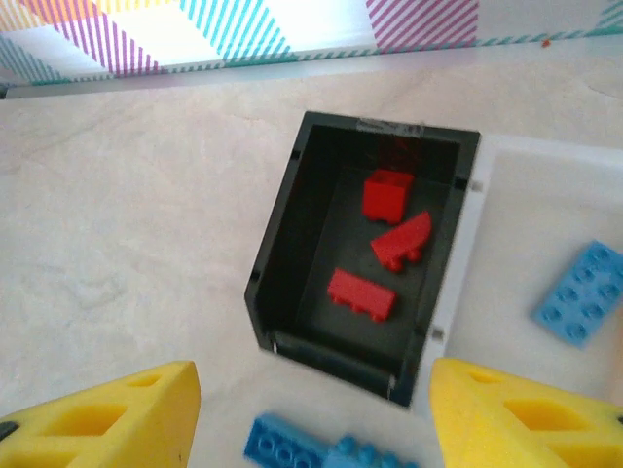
How far is the white bin seen at (506, 245) displaced sideways from the gripper fingers? Answer in cm. Answer: 14.5 centimeters to the right.
Distance between end-effector fingertips and the black bin seen at (283, 255)? Answer in cm. Answer: ~18.9 centimeters.
Tool tip moves 9.2 centimeters along its heading. Still short of the white bin seen at (506, 245) afterwards? (yes/no) Answer: Yes.
